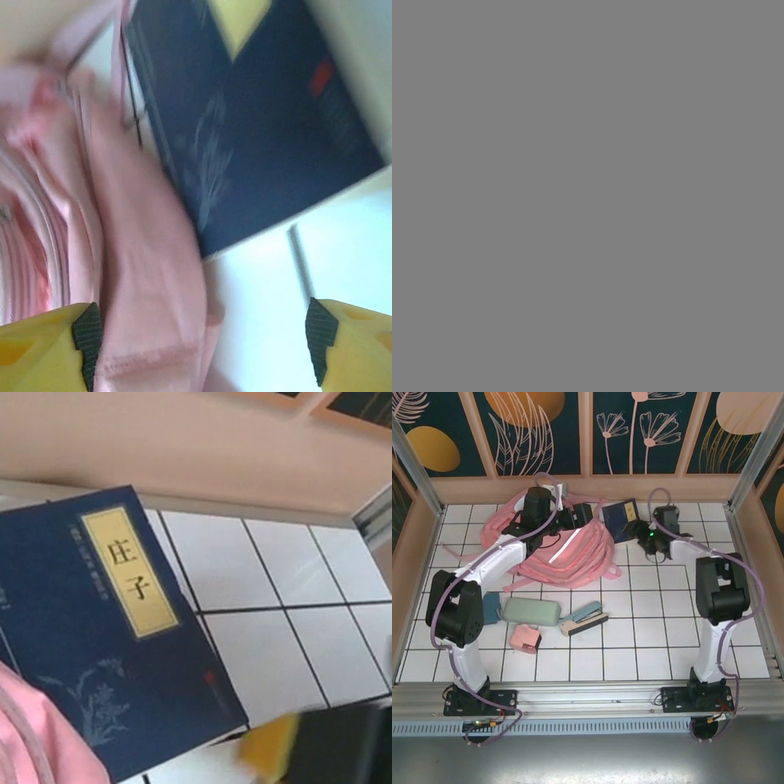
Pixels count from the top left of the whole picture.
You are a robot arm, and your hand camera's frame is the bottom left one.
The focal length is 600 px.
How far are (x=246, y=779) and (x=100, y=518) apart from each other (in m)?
0.20

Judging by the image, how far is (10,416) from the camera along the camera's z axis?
402mm

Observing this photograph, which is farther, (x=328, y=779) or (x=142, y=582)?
(x=142, y=582)

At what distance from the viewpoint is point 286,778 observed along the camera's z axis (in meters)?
0.25

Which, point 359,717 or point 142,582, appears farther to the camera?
point 142,582

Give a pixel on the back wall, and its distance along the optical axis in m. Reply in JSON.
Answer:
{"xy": [119, 409], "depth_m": 0.436}

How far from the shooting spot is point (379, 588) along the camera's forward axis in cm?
66.3

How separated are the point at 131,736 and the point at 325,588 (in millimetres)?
309

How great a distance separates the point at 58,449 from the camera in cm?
44.4

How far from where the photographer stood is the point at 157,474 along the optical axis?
20.36 inches

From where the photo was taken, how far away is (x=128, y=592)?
0.39m

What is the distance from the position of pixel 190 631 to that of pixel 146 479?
0.17 meters

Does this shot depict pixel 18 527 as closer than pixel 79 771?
No

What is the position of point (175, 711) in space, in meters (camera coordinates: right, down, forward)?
(-0.012, 0.077, 0.369)

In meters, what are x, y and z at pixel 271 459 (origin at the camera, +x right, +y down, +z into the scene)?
(0.071, -0.118, 0.569)

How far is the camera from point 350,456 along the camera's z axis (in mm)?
623

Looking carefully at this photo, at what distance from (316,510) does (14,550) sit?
0.41 metres

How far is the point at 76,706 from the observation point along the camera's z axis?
34.5 centimetres
